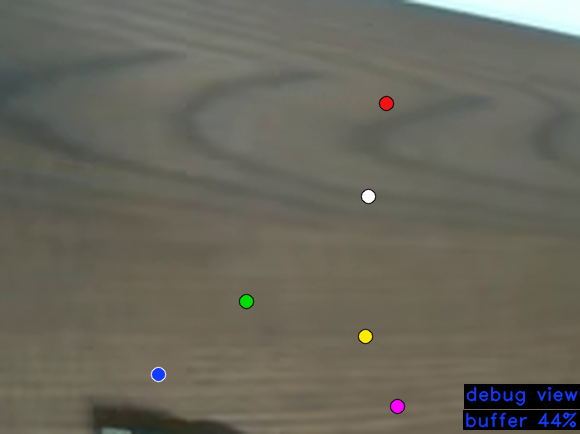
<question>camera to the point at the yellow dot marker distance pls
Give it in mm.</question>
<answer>501</answer>
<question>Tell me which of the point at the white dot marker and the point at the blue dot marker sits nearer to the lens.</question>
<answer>point at the blue dot marker</answer>
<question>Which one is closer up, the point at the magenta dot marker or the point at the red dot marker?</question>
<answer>point at the magenta dot marker</answer>
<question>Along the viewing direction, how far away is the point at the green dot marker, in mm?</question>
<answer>483</answer>
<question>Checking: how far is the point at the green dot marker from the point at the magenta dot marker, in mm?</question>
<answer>95</answer>
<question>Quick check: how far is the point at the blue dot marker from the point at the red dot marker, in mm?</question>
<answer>222</answer>
